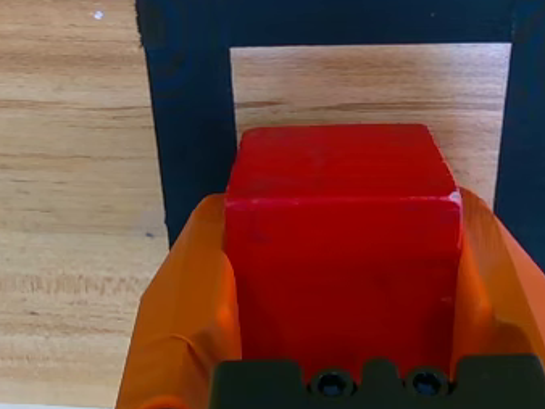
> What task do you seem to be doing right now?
Picking up or placing a block
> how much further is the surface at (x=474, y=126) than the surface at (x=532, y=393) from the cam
by 3 in
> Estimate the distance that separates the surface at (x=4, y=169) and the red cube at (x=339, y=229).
Just about 4 in.
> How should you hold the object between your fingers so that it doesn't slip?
Grip opposite sides firmly and evenly
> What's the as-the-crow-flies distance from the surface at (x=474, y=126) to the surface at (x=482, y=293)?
Roughly 2 in.
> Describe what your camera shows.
A red block sits between two orange gripper fingers, above a light wooden surface marked with a dark outline.
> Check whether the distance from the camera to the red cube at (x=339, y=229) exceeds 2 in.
yes
